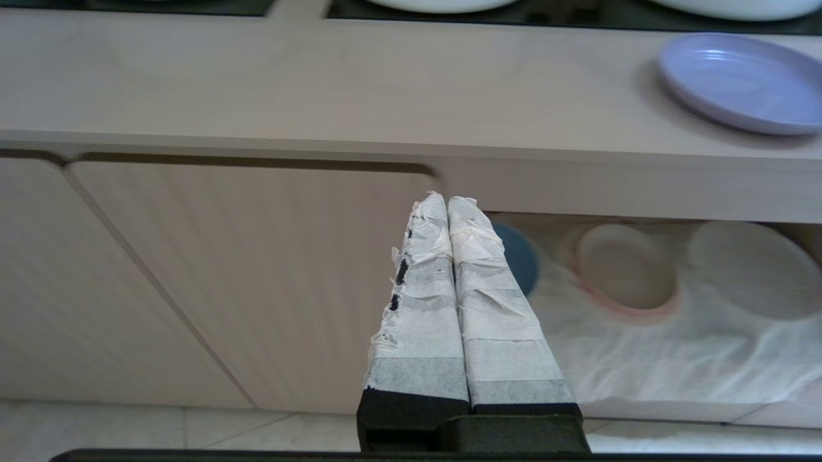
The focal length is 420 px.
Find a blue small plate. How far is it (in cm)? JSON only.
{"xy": [521, 257], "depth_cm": 83.6}
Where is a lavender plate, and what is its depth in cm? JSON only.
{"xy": [746, 81], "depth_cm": 49.9}
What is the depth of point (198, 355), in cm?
81.8
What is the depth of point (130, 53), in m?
0.526
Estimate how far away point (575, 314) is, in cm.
77.9
